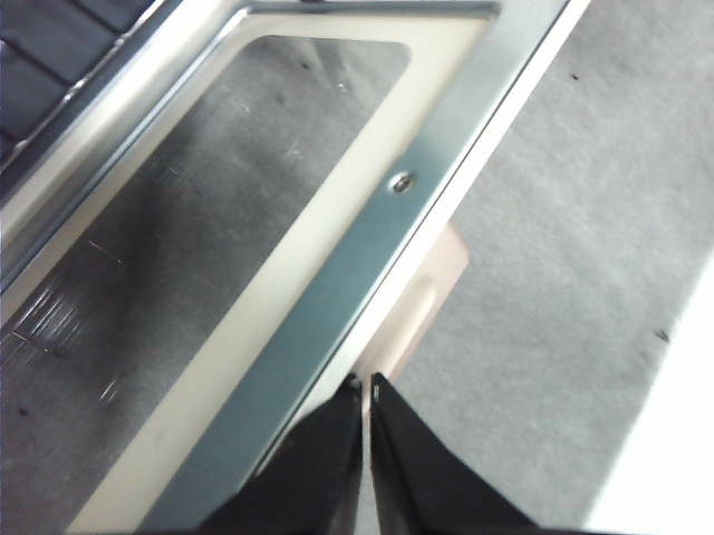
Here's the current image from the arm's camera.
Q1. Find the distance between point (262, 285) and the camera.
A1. Approximately 5.0 inches.

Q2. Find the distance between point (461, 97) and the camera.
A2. Approximately 4.6 inches.

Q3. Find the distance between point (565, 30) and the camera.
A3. Approximately 4.5 inches.

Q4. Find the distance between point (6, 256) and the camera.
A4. Approximately 8.3 inches.

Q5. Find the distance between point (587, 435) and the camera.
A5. Approximately 10.9 inches.

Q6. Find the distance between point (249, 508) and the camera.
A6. Approximately 2.8 inches.

